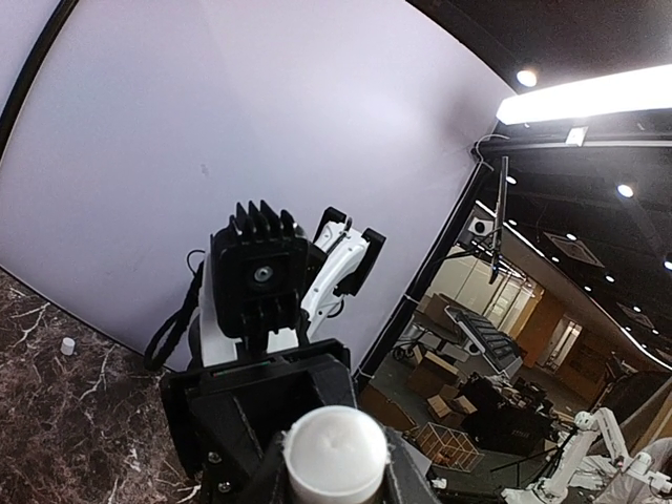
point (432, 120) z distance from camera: 718 mm
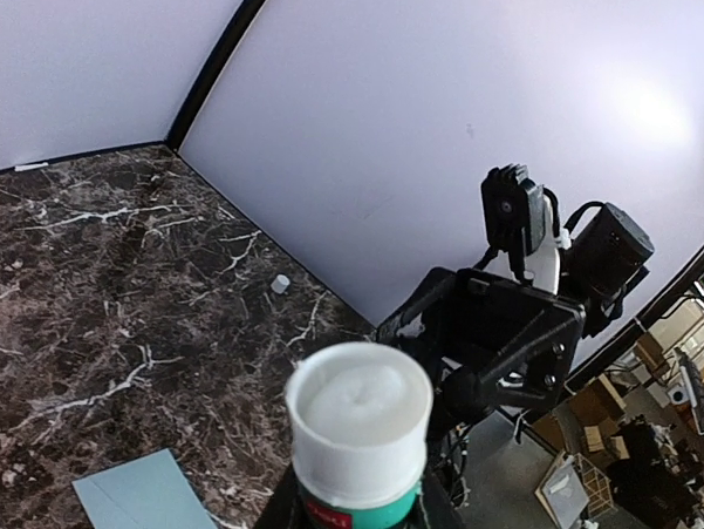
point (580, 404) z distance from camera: 3124 mm
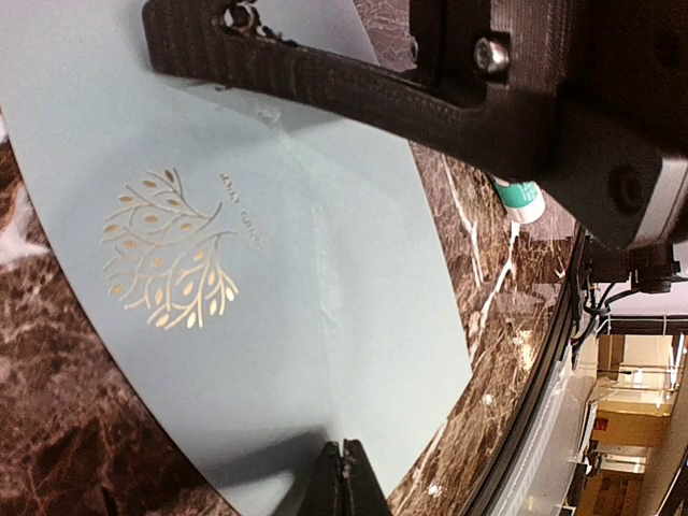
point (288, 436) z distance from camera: 86 mm
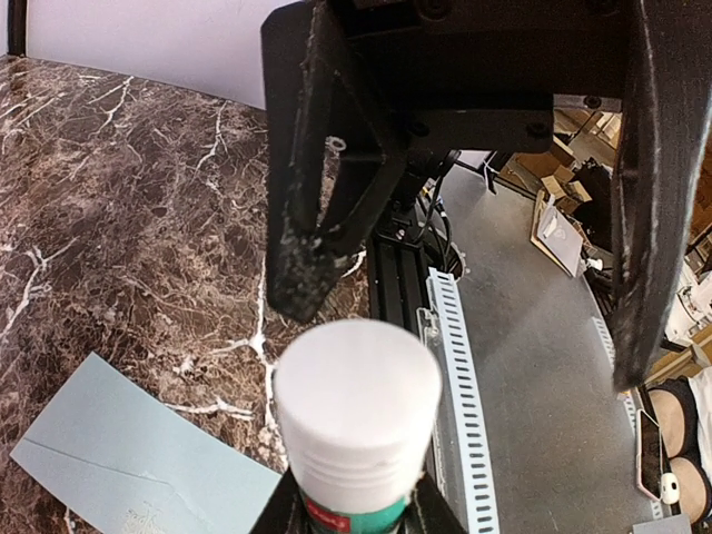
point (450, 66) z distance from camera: 96 mm
